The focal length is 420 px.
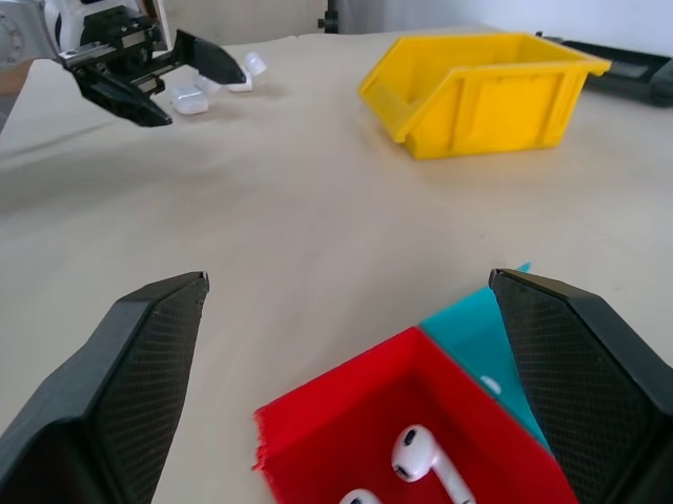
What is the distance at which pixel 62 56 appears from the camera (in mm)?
288

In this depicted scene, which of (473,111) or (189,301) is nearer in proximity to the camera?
(189,301)

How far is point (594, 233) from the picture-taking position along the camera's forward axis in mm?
291

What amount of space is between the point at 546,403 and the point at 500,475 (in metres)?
0.108

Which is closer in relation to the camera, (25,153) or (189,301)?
(189,301)

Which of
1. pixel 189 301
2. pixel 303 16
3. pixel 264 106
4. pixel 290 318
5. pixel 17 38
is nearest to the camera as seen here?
pixel 189 301

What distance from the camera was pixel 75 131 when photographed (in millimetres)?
418

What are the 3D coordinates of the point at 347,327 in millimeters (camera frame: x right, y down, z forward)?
(9, 42, 223)

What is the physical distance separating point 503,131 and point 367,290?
0.223 meters

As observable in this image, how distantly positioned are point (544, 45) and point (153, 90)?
0.377 metres

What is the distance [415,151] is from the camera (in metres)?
0.361

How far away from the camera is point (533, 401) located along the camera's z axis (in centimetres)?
8.2

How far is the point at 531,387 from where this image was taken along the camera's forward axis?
0.083 m

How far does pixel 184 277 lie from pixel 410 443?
113 mm

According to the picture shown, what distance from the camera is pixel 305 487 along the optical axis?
158mm

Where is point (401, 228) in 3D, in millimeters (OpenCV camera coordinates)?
(49, -15, 294)

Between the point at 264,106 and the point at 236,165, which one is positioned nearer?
the point at 236,165

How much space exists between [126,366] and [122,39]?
0.331 metres

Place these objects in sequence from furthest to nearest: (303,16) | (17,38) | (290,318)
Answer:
(303,16)
(17,38)
(290,318)

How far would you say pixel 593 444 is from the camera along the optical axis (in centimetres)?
6.5

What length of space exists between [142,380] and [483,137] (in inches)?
14.29

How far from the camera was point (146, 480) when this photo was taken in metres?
0.067

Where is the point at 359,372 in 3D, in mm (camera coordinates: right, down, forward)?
(12, 52, 174)
